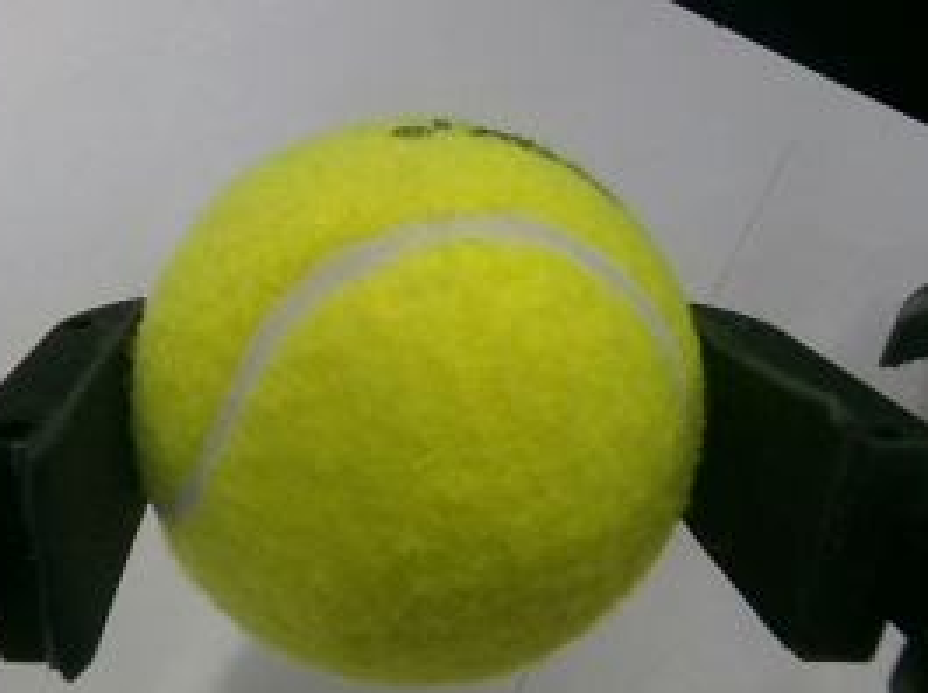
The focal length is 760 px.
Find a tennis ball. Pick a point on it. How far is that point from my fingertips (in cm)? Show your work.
Where the fingertips would meet: at (390, 387), depth ≈ 10.8 cm
Tennis ball: at (414, 383), depth ≈ 5.9 cm
Forward = object depth - fingertip depth = 5.9 - 10.8 = -4.9 cm
Right of the fingertips ≈ 0.0 cm
Down from the fingertips ≈ 0.2 cm
Total distance = sqrt(forward^2 + right^2 + down^2) = sqrt((-4.9)^2 + 0.0^2 + 0.2^2) = 4.9 cm
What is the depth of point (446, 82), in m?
0.294
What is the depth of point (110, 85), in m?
0.261
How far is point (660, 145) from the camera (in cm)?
29.6
